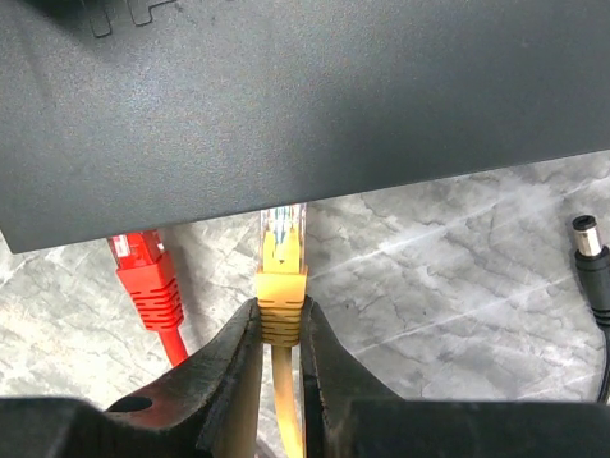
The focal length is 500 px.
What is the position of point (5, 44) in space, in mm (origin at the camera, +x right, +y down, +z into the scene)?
(-66, -41, 111)

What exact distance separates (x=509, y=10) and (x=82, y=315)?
0.497 ft

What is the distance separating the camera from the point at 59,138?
117 mm

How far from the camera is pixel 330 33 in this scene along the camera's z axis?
10.1 centimetres

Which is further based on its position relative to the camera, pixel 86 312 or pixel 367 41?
pixel 86 312

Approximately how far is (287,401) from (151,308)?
0.05 m

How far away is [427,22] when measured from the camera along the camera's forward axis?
9.8 cm

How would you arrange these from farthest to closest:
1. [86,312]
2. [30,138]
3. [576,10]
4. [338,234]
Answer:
[86,312] > [338,234] > [30,138] > [576,10]

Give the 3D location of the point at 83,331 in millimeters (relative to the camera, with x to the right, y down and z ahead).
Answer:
(-76, 35, 170)

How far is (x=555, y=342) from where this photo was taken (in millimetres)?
147

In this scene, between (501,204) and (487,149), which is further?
(501,204)

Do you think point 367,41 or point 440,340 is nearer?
point 367,41

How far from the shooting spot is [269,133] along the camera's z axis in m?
0.11

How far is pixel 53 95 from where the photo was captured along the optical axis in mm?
114

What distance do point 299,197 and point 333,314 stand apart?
5.2 cm

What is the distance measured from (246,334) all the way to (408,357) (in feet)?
0.21

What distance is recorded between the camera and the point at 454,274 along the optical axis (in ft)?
0.47

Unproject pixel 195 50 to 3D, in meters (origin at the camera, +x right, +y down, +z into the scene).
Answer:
(-0.023, -0.037, 0.106)

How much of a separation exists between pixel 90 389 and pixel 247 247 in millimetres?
87

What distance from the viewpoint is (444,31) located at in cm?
9.8

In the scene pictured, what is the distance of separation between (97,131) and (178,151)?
0.02 m

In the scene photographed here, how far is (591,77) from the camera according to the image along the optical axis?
0.319 feet

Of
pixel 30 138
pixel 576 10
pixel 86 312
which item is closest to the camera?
pixel 576 10
